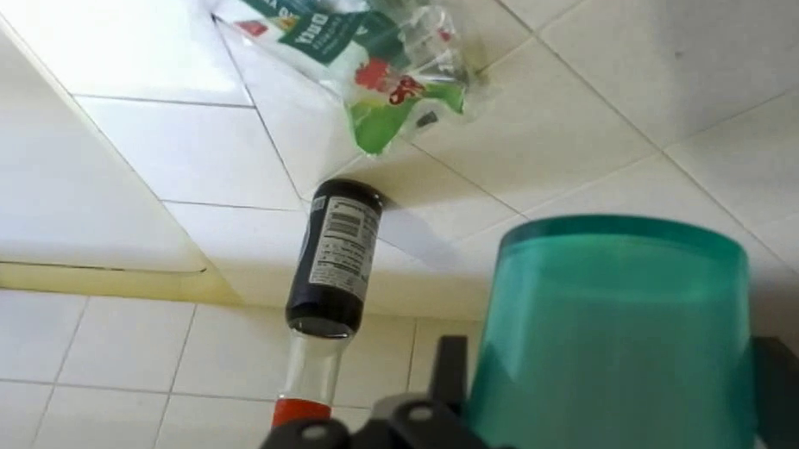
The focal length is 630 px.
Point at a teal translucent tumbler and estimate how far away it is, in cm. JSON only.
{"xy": [609, 391], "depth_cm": 12.9}
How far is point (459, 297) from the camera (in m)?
0.557
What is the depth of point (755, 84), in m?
0.306
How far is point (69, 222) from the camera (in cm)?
50.1
